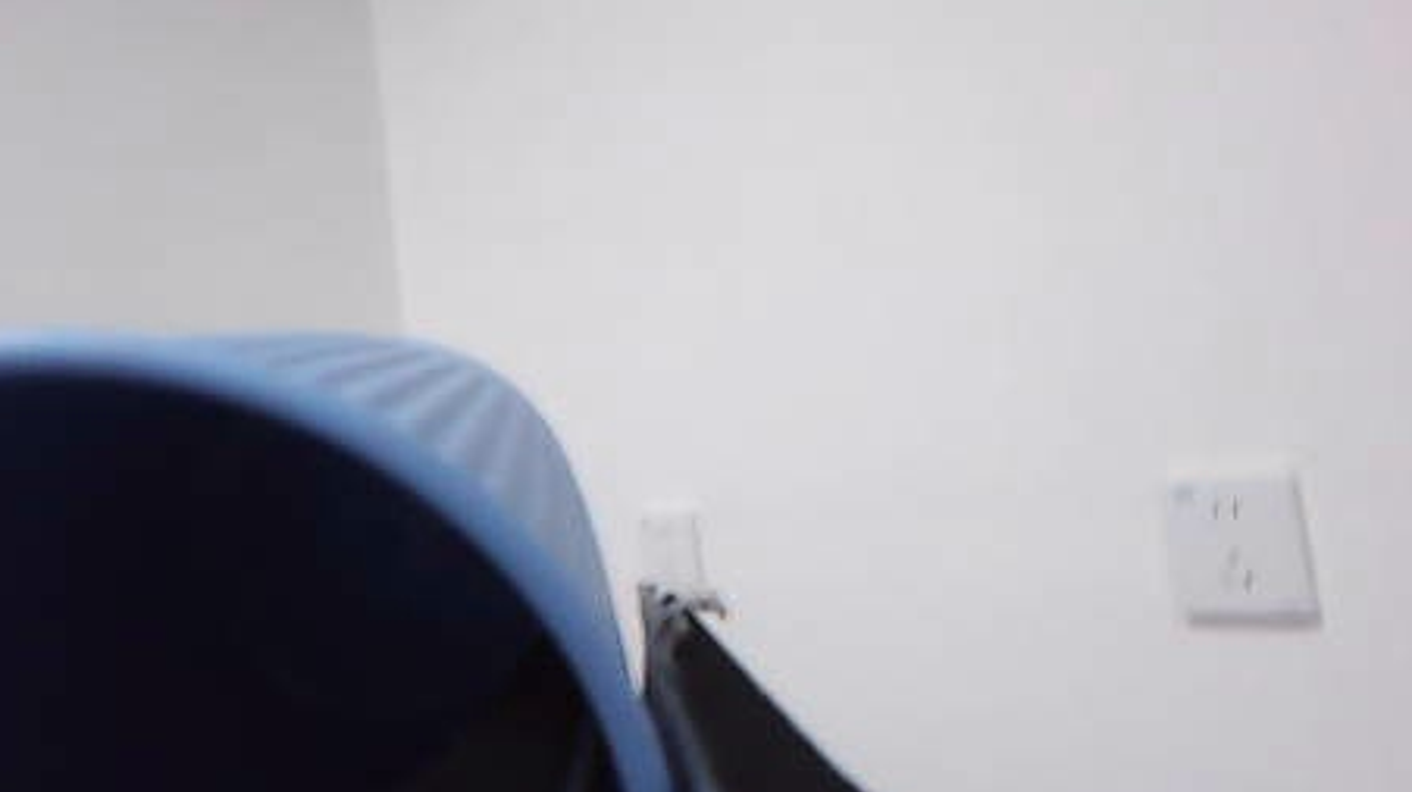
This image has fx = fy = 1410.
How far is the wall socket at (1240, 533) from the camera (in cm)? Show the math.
Actual span: about 9.1 cm
Edges: (1237, 473), (1246, 620)
Span in pixels = sqrt((1246 - 1237)^2 + (620 - 473)^2) = 147 px
Depth = focal length * actual span / span in pixels = 1410 * 9.1 / 147 = 87.3 cm
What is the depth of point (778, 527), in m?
1.154
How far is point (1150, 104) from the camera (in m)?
0.913
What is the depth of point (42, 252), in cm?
127.2
